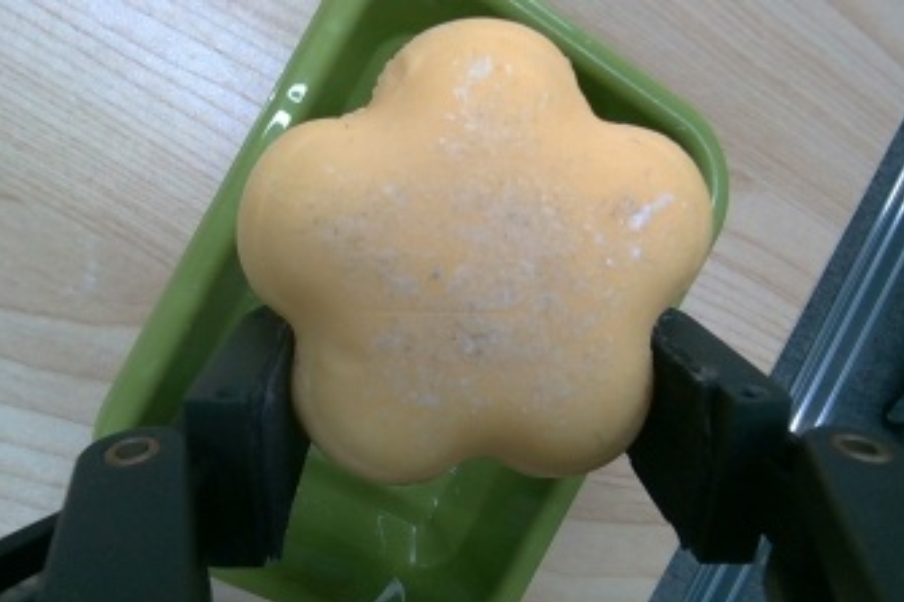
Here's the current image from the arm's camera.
The width across the flower-shaped yellow soap at (473, 225) works out to 2.3 inches.
In the comparison between the green soap dish at (406, 568) and the flower-shaped yellow soap at (473, 225), the closer to the camera is the flower-shaped yellow soap.
